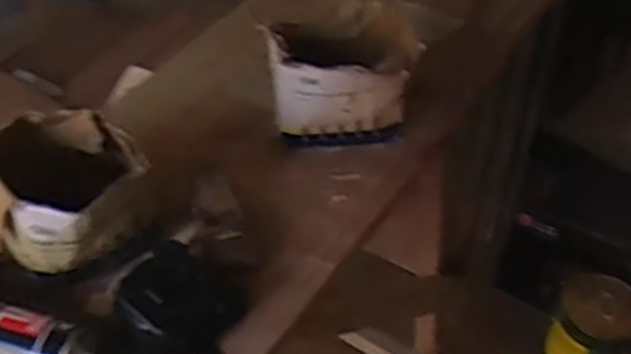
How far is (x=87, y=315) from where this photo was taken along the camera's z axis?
61.9 centimetres

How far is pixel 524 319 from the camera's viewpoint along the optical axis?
5.196ft

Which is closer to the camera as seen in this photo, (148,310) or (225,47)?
(148,310)

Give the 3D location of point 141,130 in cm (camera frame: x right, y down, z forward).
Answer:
(-18.1, -4.8, 81.0)

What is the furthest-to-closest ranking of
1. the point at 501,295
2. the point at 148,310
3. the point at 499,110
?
the point at 501,295, the point at 499,110, the point at 148,310

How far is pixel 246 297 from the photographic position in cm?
63.1

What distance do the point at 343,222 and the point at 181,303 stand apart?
0.17 m

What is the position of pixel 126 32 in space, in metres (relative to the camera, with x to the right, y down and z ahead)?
(-0.536, -0.410, 2.208)

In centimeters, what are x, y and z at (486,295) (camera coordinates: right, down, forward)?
(35.0, 24.4, 159.9)

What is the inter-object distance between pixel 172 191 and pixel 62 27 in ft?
5.42

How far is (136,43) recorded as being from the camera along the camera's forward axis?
7.141 ft

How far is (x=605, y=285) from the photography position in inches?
55.94

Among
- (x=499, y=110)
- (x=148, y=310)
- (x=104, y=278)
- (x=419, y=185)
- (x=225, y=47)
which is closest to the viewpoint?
(x=148, y=310)

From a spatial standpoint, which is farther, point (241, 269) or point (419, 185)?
point (419, 185)

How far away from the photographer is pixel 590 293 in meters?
1.41

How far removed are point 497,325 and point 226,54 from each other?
0.91 meters

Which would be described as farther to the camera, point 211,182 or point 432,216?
point 432,216

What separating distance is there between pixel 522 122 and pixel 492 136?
2.52 inches

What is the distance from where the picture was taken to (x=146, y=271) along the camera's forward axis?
2.014 feet

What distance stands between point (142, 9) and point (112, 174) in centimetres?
170.2

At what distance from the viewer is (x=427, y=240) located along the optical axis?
3.667ft

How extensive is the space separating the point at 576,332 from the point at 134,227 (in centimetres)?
102.3

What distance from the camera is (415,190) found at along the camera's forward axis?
1071 mm
